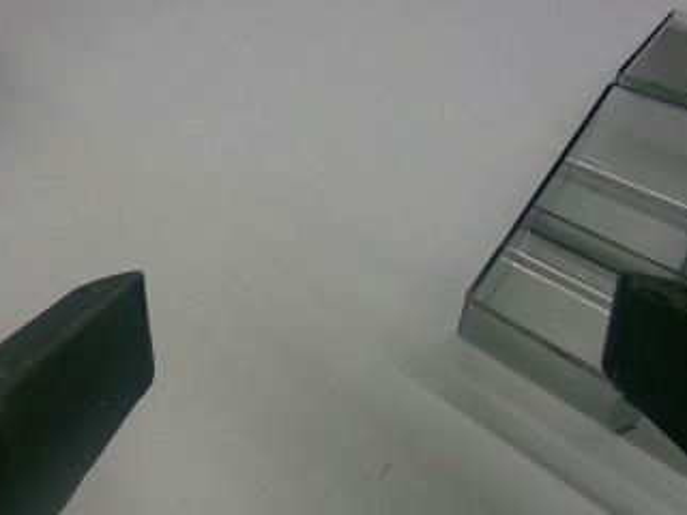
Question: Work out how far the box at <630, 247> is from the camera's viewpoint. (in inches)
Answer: 8.0 inches

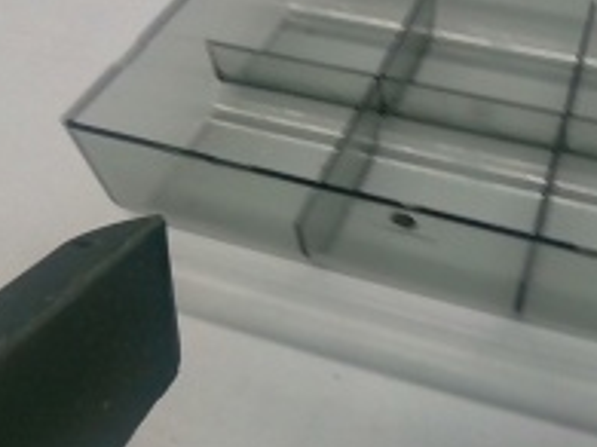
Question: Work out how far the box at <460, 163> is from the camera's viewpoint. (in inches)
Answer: 8.3 inches

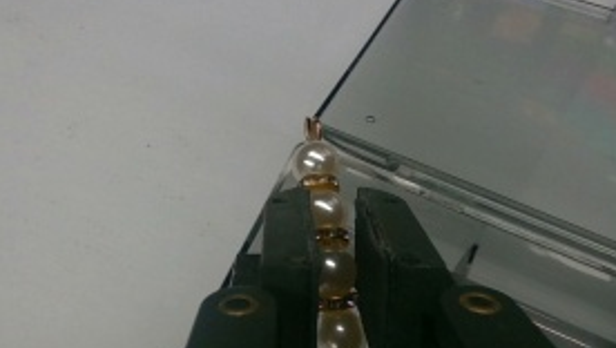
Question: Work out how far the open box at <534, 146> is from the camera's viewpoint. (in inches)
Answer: 7.4 inches

